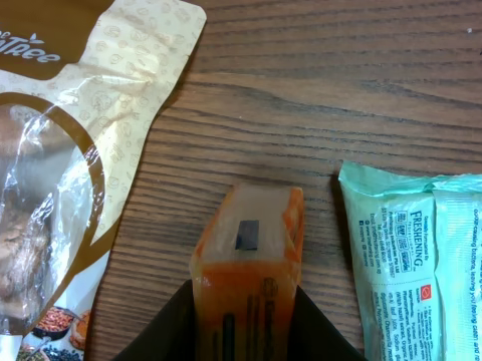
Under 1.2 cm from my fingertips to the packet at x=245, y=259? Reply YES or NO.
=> NO.
